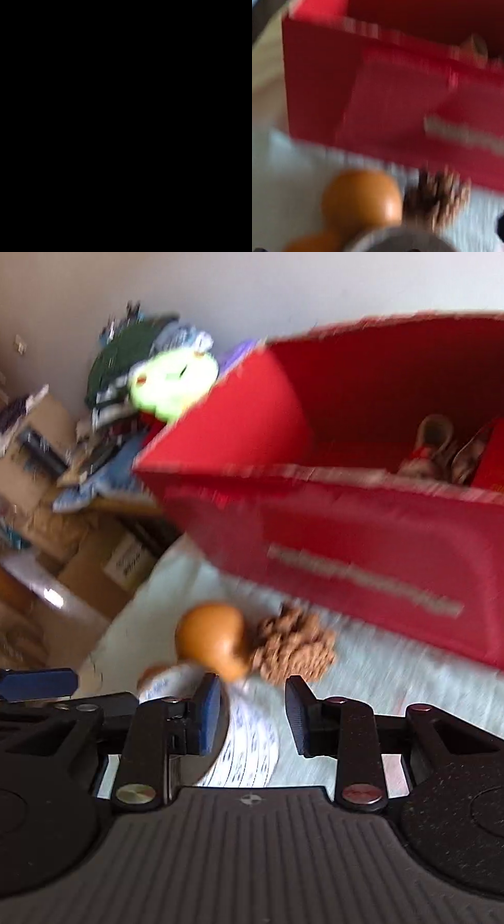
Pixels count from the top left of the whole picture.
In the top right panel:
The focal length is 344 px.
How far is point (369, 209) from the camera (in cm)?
22.3
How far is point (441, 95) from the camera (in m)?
0.221
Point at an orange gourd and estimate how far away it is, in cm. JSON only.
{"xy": [361, 198], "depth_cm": 22.4}
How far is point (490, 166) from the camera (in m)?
0.267
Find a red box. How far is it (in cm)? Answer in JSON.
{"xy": [467, 124], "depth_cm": 23.7}
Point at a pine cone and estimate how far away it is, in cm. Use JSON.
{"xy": [435, 196], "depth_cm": 23.8}
